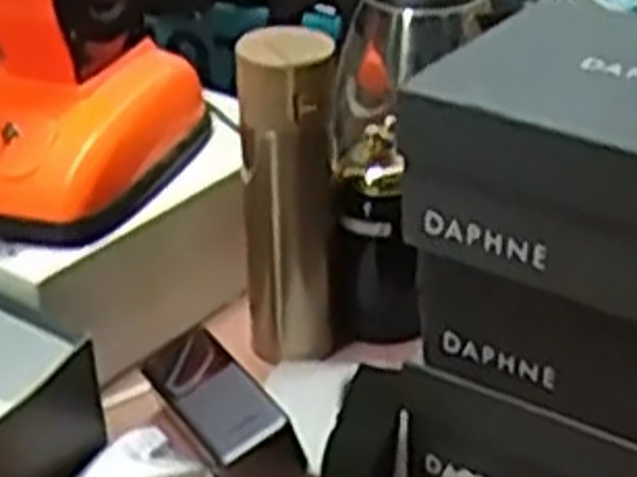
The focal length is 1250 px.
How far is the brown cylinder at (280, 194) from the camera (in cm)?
86.7
